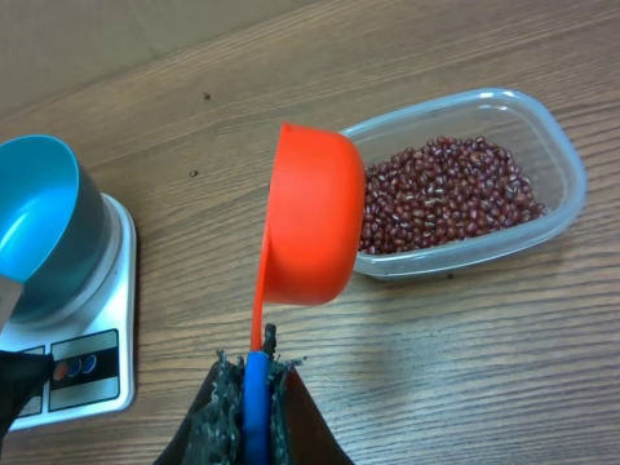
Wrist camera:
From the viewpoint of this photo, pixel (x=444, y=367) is 29.5 cm away.
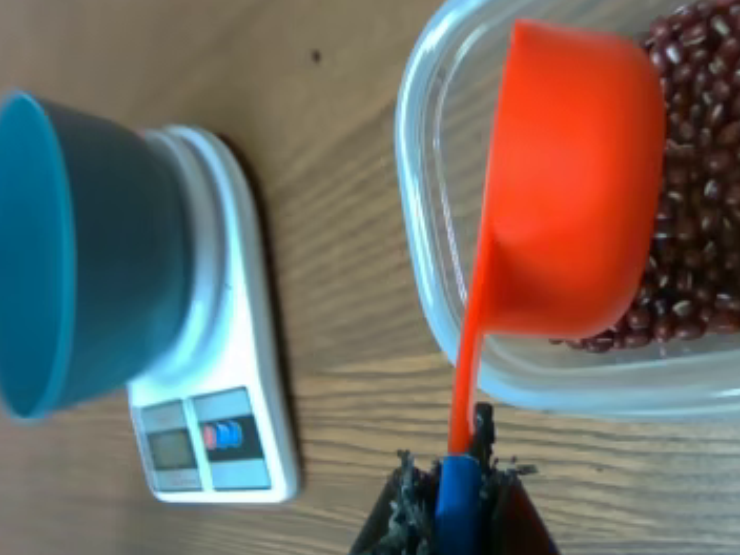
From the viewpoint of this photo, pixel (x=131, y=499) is 54.0 cm away.
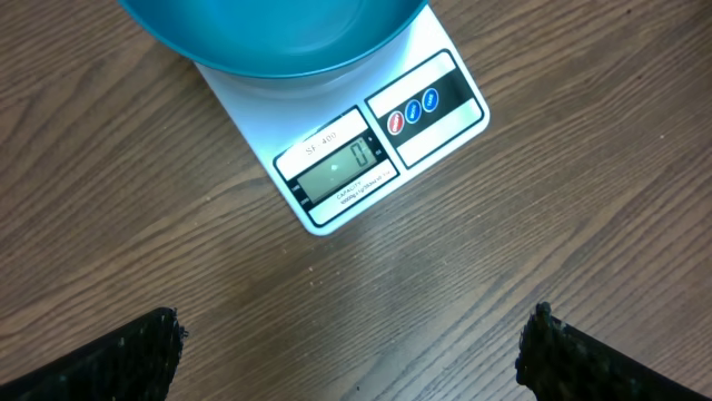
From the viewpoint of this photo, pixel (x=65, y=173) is 25.0 cm away.
